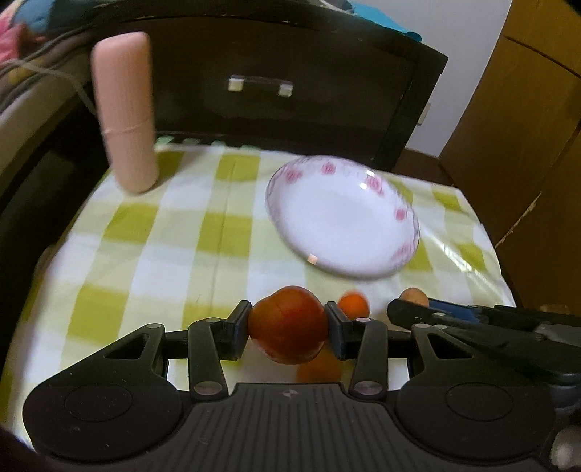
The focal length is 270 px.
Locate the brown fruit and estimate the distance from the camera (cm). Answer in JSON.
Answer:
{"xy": [414, 296], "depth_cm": 18.2}

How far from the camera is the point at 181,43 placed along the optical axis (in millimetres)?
281

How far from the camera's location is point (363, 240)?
12.29 inches

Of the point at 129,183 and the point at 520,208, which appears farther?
the point at 520,208

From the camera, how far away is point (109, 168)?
32.5 centimetres

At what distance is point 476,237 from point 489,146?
561 millimetres

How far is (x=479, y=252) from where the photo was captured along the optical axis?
0.34 metres

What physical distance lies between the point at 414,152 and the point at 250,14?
2.747 ft

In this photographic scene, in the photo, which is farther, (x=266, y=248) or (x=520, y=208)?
(x=520, y=208)

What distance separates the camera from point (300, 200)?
12.87 inches

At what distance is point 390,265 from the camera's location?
0.875ft

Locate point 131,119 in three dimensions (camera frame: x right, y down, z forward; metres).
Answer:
(-0.160, -0.128, 0.220)

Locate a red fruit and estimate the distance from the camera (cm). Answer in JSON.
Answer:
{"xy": [289, 325], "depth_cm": 12.4}

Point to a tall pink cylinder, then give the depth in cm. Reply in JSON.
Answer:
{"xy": [125, 113], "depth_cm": 21.0}

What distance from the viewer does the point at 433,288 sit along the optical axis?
0.29 metres

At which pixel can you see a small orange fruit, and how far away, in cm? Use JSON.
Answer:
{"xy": [354, 305], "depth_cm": 23.5}

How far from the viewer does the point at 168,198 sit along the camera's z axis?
30.0cm

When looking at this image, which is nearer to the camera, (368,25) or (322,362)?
(322,362)

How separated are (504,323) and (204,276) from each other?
25.5 cm

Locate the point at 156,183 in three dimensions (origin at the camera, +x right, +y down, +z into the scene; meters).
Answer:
(-0.170, -0.080, 0.313)

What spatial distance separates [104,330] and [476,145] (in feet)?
3.44
